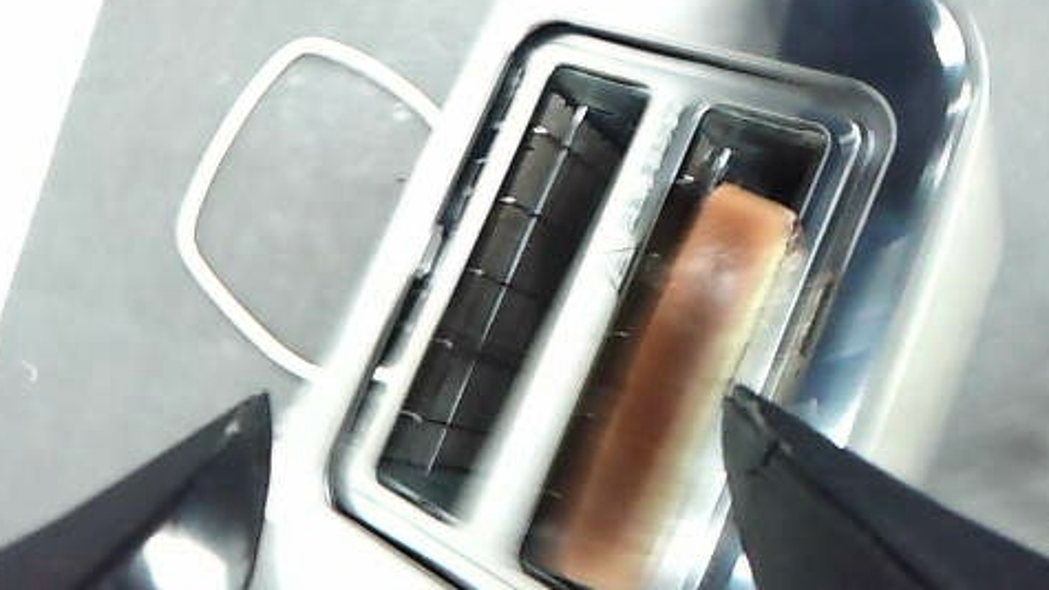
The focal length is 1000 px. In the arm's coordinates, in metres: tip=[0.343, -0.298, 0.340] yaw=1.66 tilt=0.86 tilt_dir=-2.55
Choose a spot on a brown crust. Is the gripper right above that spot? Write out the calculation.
Brown crust: at (630, 462)
Spot straight below the gripper: (907, 542)
Gap right in the picture ~ -0.035 m
Gap up in the picture ~ 0.012 m
Picture right, in the arm's axes = (cos(yaw), sin(yaw)) = (cos(1.66), sin(1.66)) = (-0.089, 0.996)
Picture up, in the arm's axes = (-sin(yaw), cos(yaw)) = (-0.996, -0.089)
Move = gap right * picture right + gap up * picture up = -0.035 * (-0.089, 0.996) + 0.012 * (-0.996, -0.089) = (-0.009, -0.036) m
Goal = tip + move = (0.343, -0.298) + (-0.009, -0.036) = (0.334, -0.334) m
Length of the move = sqrt((-0.009)**2 + (-0.036)**2) = 0.037 m
Lined up (within 0.02 m)? 0.037 >= 0.02, so no
